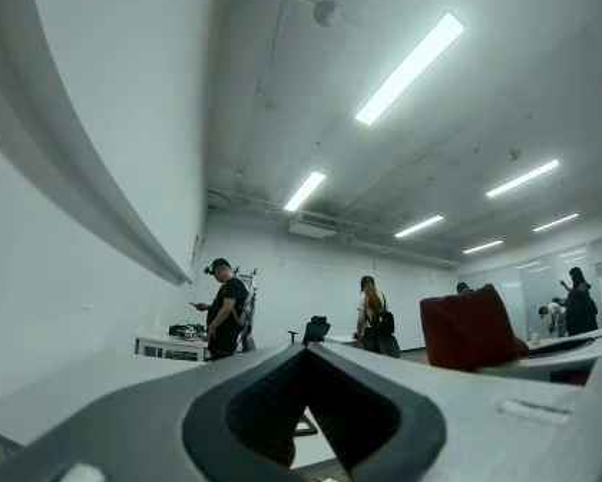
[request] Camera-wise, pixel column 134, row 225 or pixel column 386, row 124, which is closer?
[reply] pixel column 134, row 225
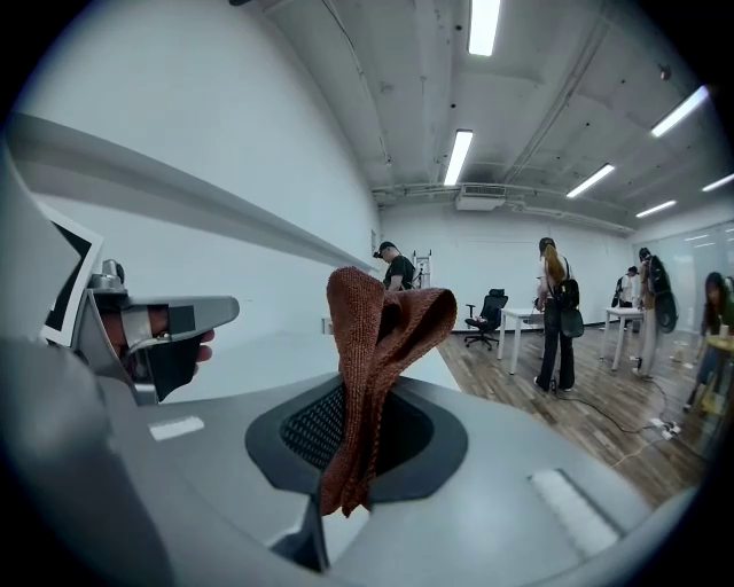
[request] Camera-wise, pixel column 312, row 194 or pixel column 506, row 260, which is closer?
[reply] pixel column 312, row 194
